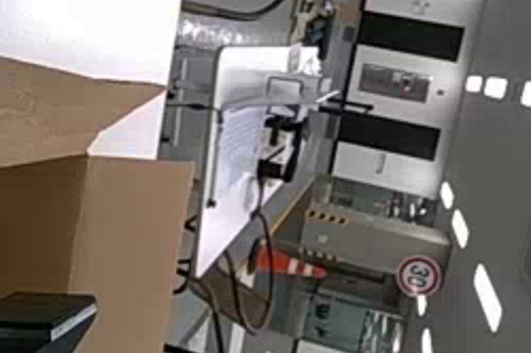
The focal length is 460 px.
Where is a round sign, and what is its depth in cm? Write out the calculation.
Pixel: (419, 277)
Opposite edges: (398, 277), (440, 277)
Size in pixels = 440 - 398 = 42 px
Actual size ≈ 44.9 cm
Distance = focal length * actual size / size in pixels = 460 * 44.9 / 42 = 491.8 cm
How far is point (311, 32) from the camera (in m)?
5.170
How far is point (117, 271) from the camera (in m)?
0.310
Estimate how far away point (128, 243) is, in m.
0.311
